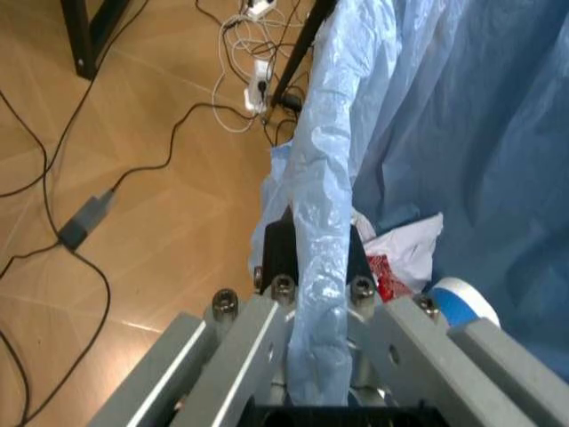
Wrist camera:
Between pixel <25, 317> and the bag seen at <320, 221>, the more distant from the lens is pixel <25, 317>.
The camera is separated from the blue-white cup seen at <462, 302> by 198 mm.
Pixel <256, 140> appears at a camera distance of 1237 mm.
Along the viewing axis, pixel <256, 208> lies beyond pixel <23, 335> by 371 mm.
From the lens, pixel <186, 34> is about 1308 mm away.
